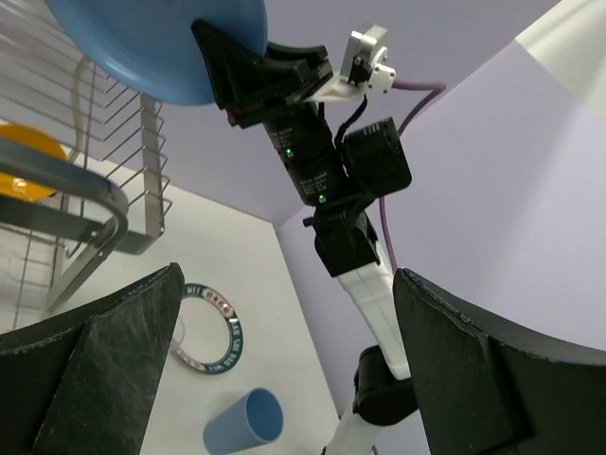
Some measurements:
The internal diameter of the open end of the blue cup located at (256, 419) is 7.8 cm.
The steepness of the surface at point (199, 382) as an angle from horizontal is 0 deg.
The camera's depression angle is 24 deg.
